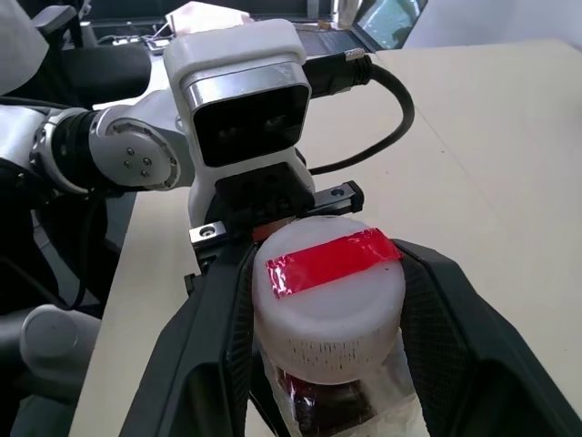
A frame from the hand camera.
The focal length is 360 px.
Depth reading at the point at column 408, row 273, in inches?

3.2 in

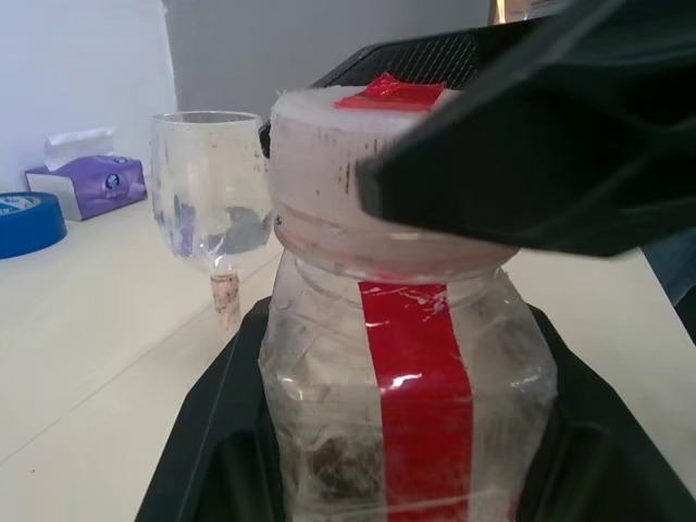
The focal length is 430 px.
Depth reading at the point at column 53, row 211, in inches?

20.3 in

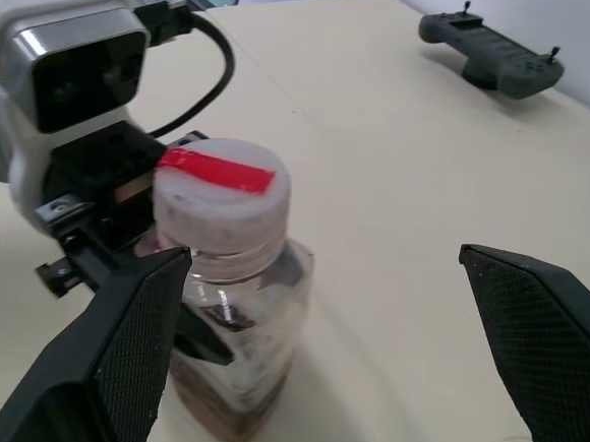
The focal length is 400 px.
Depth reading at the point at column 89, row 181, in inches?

5.9 in

